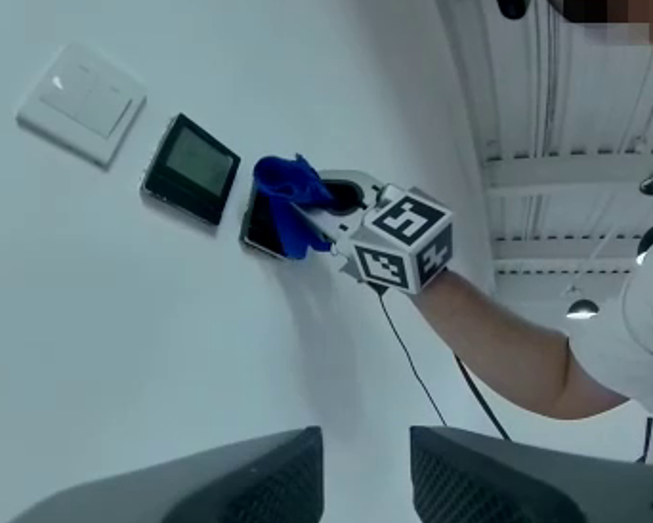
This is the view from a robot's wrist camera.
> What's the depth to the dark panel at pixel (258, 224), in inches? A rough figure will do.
Approx. 14 in
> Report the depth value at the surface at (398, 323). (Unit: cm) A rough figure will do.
Approx. 70 cm
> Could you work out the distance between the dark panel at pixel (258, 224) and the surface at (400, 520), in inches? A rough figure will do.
Approx. 37 in
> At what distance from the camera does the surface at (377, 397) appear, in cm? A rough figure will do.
Approx. 60 cm
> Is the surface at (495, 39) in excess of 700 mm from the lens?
Yes
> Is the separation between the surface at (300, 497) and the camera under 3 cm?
No
